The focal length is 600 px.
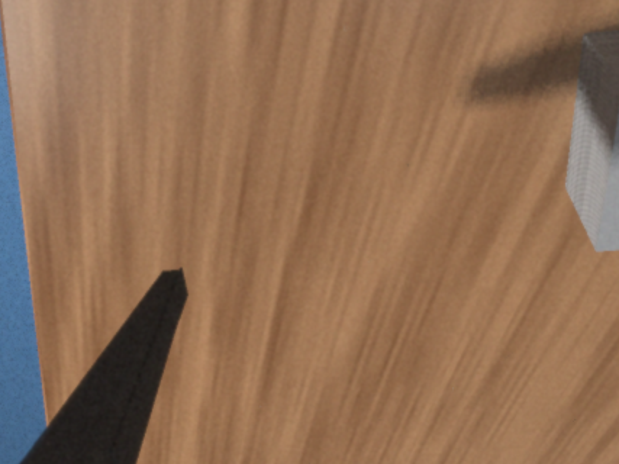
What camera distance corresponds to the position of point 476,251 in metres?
0.186

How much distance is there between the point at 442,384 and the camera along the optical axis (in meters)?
0.226

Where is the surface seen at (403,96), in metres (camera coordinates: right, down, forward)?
(0.025, -0.036, 0.157)

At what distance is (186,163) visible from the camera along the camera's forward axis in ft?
0.577

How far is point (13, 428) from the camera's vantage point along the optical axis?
1838mm

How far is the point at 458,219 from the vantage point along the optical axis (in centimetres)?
17.9

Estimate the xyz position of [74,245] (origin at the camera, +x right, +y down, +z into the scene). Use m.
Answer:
(-0.075, 0.004, 0.199)

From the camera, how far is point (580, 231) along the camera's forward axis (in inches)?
6.99

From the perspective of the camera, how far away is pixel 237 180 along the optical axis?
0.178 metres

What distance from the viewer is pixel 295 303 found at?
0.677ft

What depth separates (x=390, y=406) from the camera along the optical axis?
23.6cm
